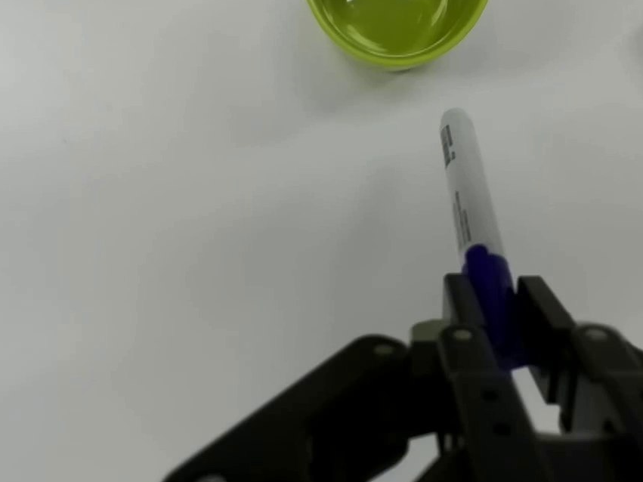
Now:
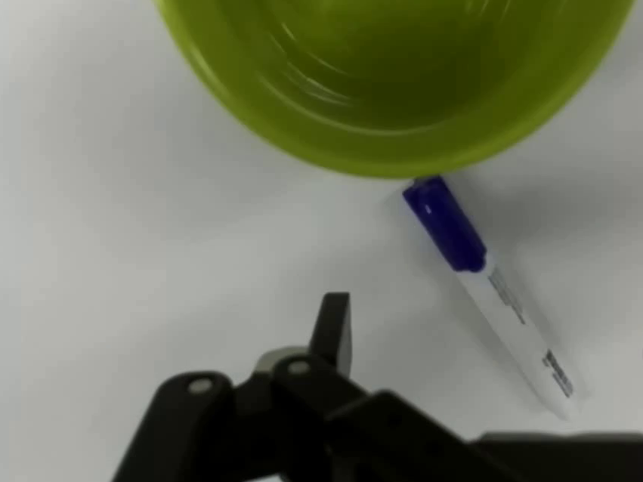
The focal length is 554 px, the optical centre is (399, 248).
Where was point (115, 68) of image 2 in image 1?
[233, 37]
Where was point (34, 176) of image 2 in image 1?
[171, 95]
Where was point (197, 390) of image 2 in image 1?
on the gripper
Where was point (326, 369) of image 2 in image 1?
on the gripper
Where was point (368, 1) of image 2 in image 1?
[378, 16]
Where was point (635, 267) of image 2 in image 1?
[527, 198]
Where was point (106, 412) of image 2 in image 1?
[175, 264]
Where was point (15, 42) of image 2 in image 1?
[181, 16]
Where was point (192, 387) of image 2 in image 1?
on the gripper
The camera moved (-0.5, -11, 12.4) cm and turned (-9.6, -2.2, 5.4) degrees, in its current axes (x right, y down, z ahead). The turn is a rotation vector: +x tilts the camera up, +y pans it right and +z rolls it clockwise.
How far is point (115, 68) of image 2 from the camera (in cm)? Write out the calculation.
In image 1: (233, 37)
Lens distortion: small
Corrected for the turn = (233, 37) rotated by (9.6, 2.2, -5.4) degrees = (219, -57)
Shift in y = -57 - 68 = -125 px
Pixels from centre = -57 - 248 = -305 px
Depth = (focal length * move down - pixels from centre * move ahead) / shift = (554 * (-11) - (-305) * 12.4) / (-125) = (-6094 - (-3782)) / (-125) = -2312 / (-125) = 18.5 cm
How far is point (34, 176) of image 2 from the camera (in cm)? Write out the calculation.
In image 1: (171, 95)
Lens distortion: small
Corrected for the turn = (171, 95) rotated by (9.6, 2.2, -5.4) degrees = (164, 16)
Shift in y = 16 - 176 = -160 px
Pixels from centre = 16 - 248 = -232 px
Depth = (focal length * move down - pixels from centre * move ahead) / shift = (554 * (-11) - (-232) * 12.4) / (-160) = (-6094 - (-2876.8)) / (-160) = -3217.2 / (-160) = 20.1 cm
